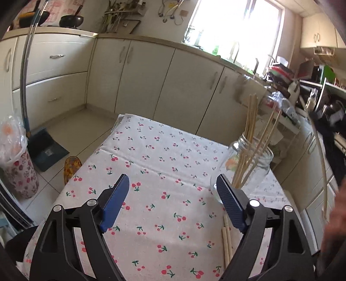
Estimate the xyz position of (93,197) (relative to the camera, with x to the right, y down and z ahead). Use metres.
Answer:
(-0.106, 0.076, 0.144)

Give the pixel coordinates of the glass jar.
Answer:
(243, 166)

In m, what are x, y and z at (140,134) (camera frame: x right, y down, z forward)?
(-0.075, -0.015, 0.313)

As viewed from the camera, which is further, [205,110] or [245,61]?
[245,61]

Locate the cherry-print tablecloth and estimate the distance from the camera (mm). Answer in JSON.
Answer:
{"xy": [164, 164], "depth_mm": 258}

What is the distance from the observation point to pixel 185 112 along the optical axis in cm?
101.5

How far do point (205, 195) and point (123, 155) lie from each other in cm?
16.6

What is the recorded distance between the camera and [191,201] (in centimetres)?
20.0

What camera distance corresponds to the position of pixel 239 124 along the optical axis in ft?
3.116

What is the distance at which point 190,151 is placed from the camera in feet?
1.072

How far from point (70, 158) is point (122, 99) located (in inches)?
28.55

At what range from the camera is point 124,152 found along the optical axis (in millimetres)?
243

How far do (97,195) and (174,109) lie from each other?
0.934m

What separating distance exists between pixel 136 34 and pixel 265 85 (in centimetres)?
146.6

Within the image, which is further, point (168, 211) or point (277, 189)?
point (277, 189)

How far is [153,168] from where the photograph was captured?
0.778 ft

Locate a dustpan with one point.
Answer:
[46, 148]

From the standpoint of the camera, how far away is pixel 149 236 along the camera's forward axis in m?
0.130

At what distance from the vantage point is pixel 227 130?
0.999 metres

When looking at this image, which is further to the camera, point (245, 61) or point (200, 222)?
point (245, 61)

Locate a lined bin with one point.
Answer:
(18, 170)
